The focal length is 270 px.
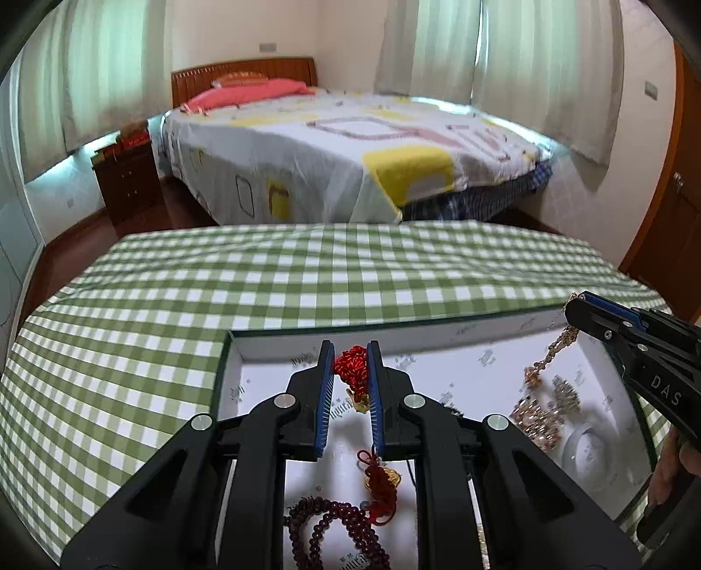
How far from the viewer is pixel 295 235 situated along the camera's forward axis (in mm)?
322

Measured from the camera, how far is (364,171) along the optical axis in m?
0.341

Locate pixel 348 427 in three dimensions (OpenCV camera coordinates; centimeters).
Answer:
(-0.1, 9.3, 15.6)

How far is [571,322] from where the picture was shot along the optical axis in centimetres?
12.9

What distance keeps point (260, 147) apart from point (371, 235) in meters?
0.353

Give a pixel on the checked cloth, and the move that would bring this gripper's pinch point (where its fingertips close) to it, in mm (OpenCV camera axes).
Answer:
(307, 272), offset (-43, -45, 135)

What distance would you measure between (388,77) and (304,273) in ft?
6.376

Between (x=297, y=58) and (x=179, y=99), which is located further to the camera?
(x=297, y=58)

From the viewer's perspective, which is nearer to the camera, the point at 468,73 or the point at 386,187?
the point at 386,187

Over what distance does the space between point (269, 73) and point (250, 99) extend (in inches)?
28.69

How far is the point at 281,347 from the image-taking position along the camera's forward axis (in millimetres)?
180

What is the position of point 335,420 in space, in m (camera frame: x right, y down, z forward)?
(-0.010, 0.089, 0.159)

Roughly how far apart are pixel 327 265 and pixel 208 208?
0.939 metres

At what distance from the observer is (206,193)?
917 millimetres

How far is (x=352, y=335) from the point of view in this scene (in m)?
0.180

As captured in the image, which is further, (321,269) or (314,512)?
(321,269)

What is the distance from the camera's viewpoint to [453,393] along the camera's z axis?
0.569 ft

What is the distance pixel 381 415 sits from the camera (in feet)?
0.244
